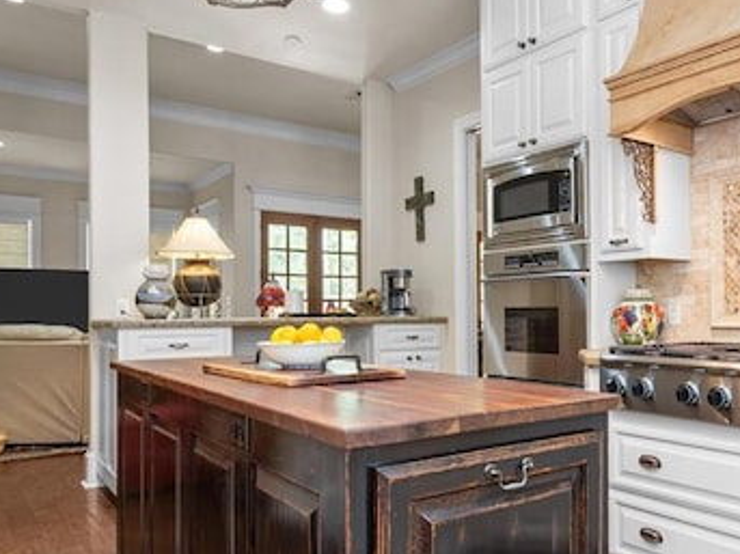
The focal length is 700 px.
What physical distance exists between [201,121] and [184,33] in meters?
2.88

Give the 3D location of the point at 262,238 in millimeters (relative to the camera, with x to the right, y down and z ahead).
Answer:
(-1163, -422, 8256)

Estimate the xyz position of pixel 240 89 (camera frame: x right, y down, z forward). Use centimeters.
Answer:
(-116, -174, 697)

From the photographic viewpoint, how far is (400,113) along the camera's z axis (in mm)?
5626

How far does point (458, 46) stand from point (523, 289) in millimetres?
2221

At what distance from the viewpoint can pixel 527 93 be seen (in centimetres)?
334

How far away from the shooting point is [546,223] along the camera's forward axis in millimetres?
3192

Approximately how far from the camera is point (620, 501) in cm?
253

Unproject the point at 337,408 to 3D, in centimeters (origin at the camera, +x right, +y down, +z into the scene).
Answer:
(-6, 25, 134)

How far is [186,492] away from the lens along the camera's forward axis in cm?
187

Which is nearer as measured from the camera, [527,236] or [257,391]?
[257,391]

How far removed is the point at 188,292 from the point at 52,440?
2.01m

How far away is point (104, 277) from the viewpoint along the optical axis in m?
4.58

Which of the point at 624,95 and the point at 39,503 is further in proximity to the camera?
the point at 39,503

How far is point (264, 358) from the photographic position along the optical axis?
2192 millimetres

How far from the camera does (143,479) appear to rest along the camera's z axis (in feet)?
7.51

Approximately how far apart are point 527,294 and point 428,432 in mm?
2239

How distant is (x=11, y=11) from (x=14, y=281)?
442 centimetres

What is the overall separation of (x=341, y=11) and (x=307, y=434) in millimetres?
3669

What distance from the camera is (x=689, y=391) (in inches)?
87.2

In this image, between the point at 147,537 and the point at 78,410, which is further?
the point at 78,410

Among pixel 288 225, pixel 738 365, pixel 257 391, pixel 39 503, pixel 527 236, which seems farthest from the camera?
pixel 288 225

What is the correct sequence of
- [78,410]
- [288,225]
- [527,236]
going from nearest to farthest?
[527,236] < [78,410] < [288,225]
